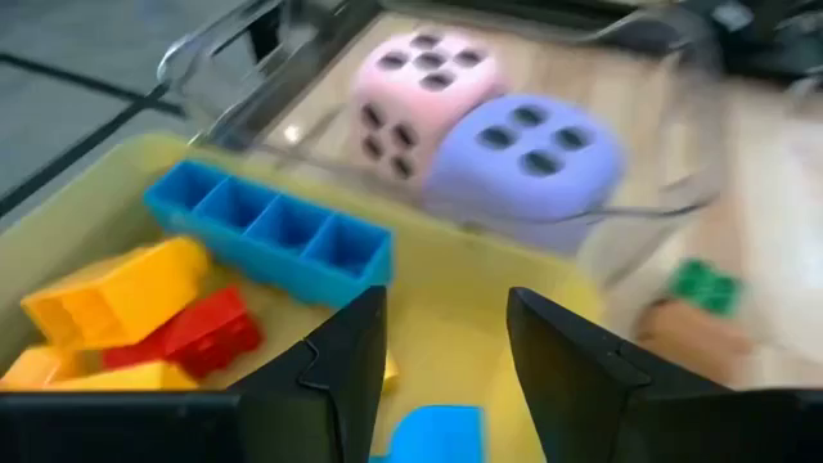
Input: Imagine someone sliding the pink die over to the small yellow block at (x=46, y=364). Right or left, in the image?
Output: left
Input: To land on the yellow bin at (x=458, y=268), should the small yellow block at (x=46, y=364) move up or down on screen?
Output: up
Input: To head to the long blue block at (x=289, y=232), should the small yellow block at (x=46, y=364) move down or up in the image?
Output: up
Input: Given the yellow bin at (x=458, y=268), is the long blue block at (x=289, y=232) left or right of it in the image?
Output: left
Input: quick one: in the image, would the pink die go down or up to get to the long blue block at (x=289, y=232)?
Output: down
